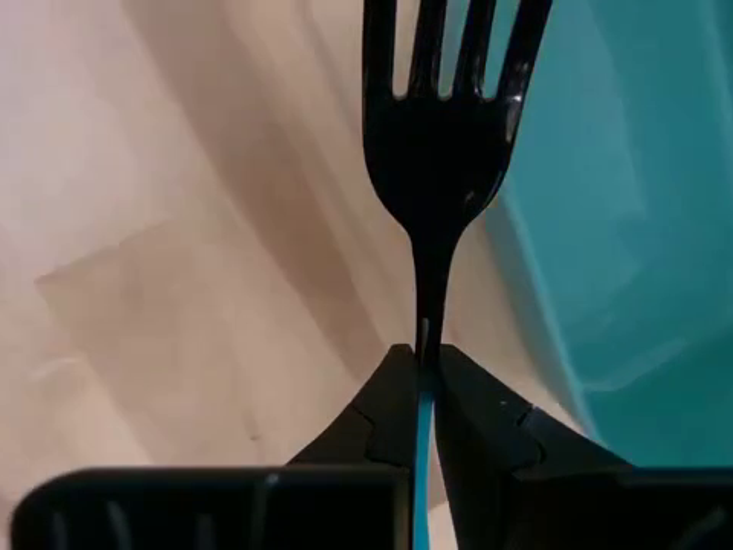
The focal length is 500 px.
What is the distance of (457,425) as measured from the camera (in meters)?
0.084

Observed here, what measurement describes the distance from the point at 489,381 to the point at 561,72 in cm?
14.3

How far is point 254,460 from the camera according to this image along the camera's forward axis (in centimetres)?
18.5

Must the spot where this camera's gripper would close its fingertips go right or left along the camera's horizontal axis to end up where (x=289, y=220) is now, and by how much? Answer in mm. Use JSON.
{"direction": "left", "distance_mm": 41}

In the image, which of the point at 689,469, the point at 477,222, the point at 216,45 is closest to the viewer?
the point at 689,469

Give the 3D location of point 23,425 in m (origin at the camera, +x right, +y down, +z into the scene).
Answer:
(-0.113, 0.050, 0.165)

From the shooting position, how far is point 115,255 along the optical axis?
0.162m

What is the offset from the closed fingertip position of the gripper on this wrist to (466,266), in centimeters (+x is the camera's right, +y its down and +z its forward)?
(2.4, -2.2, 8.1)

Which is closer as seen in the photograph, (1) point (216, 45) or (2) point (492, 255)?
(1) point (216, 45)

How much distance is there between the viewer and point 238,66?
160 mm

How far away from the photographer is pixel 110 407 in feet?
0.558

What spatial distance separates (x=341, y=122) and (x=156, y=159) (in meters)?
0.061

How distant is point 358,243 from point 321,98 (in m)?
0.051

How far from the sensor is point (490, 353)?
199 mm

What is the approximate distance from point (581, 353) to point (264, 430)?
0.430 ft

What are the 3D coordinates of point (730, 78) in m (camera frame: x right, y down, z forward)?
(0.147, -0.079, 0.192)

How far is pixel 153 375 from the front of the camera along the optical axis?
0.171m

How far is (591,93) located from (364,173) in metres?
0.093

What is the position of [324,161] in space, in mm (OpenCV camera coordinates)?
(-14, -39, 171)

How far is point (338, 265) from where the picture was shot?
0.178 meters

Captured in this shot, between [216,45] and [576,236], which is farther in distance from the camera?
[576,236]

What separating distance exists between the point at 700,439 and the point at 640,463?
0.027 metres

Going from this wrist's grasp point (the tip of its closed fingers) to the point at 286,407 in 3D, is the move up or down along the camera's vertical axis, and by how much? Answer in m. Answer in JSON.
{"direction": "down", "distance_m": 0.030}

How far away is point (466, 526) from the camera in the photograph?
81 millimetres

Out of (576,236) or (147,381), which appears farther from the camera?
(576,236)

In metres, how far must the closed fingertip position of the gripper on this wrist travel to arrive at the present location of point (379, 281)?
0.077

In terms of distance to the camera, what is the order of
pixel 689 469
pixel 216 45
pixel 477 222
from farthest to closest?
pixel 477 222
pixel 216 45
pixel 689 469
